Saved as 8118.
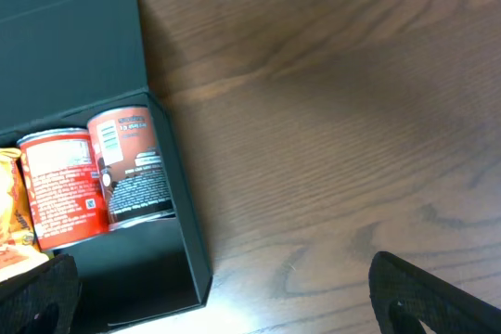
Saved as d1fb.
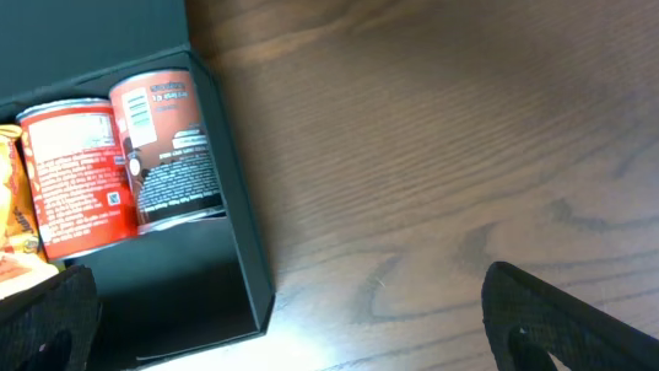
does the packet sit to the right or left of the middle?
Left.
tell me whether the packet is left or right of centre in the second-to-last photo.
Left.
